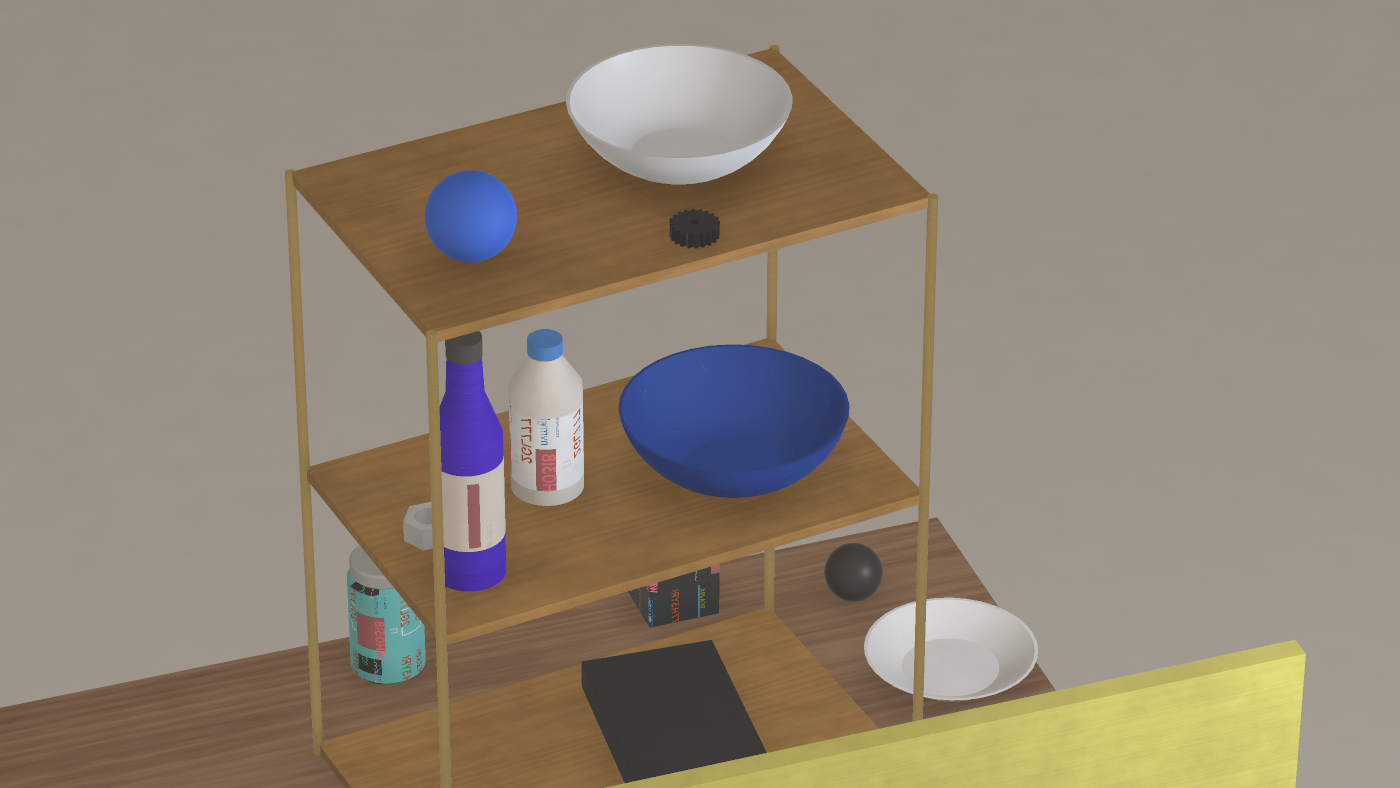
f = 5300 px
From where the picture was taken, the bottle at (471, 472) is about 4.31 m away.
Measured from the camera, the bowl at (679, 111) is 4.43 m away.
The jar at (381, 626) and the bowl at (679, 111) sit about 0.60 m from each other.
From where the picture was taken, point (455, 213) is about 4.20 m away.
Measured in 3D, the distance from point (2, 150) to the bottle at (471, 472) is 3.13 m.
